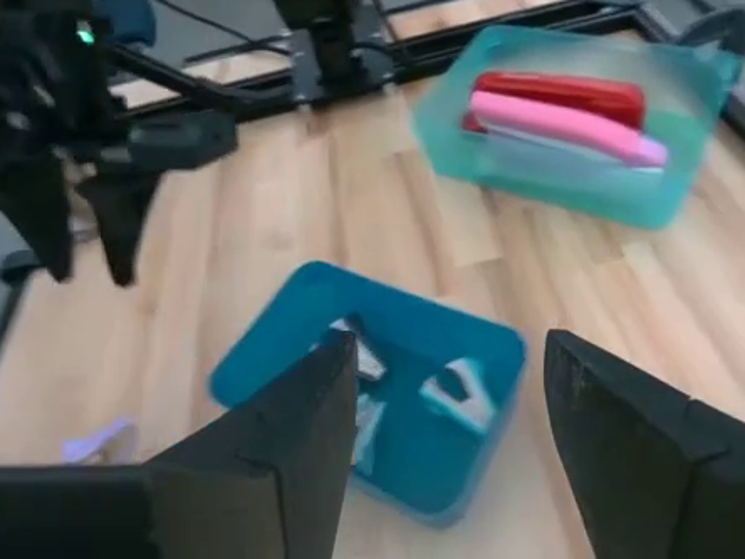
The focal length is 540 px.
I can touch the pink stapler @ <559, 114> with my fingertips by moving twelve centimetres right, one centimetre up and thirty-nine centimetres forward.
